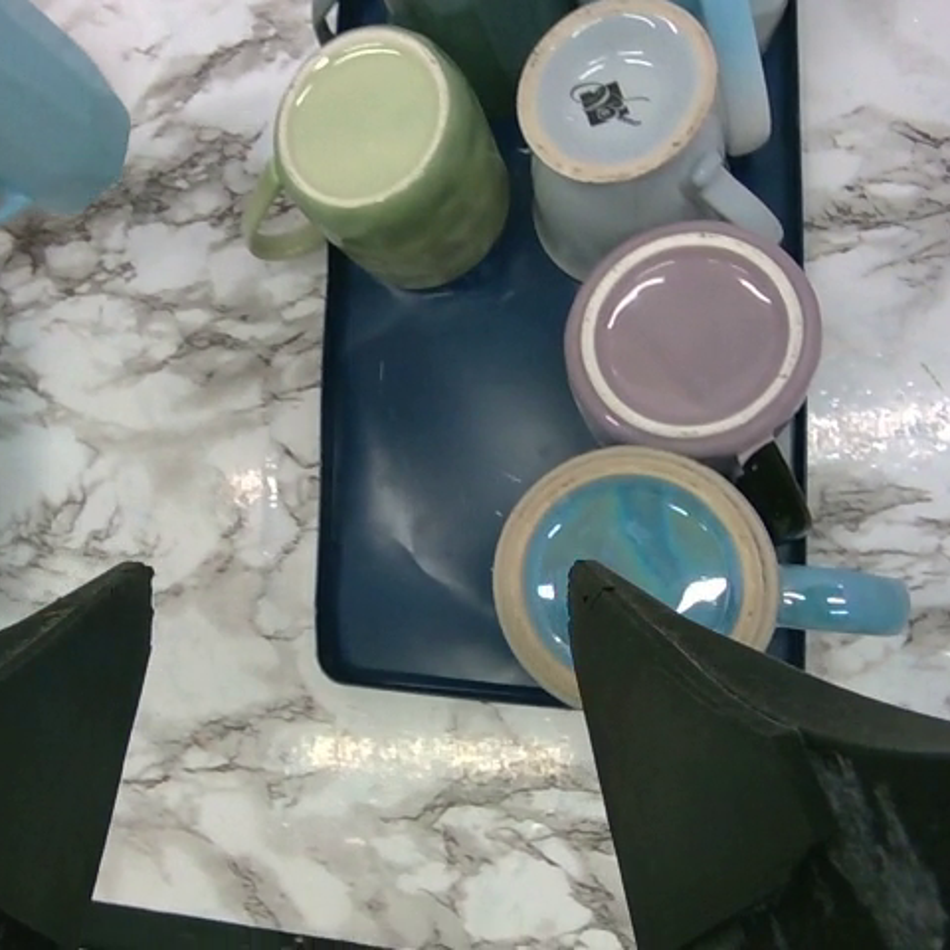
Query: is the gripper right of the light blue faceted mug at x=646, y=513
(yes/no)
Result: No
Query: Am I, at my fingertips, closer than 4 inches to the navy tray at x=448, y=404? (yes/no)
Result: No
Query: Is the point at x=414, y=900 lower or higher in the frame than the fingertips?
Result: Lower
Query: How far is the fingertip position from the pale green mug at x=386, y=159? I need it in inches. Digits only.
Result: 8.1
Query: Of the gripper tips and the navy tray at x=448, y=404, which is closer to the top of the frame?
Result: The navy tray at x=448, y=404
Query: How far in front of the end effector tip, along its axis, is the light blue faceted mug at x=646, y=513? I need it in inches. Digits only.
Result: 2.4
